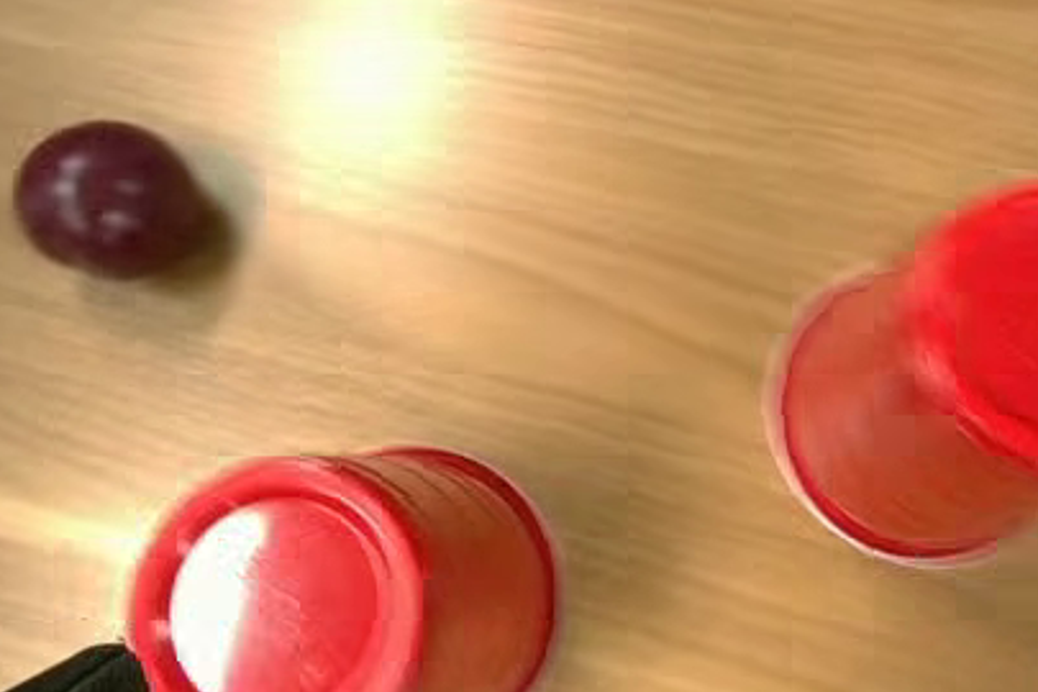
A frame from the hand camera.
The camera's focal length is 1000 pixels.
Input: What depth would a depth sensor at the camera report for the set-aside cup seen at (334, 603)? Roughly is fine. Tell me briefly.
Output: 8 inches or so.
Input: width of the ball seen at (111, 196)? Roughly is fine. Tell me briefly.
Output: roughly 2 inches
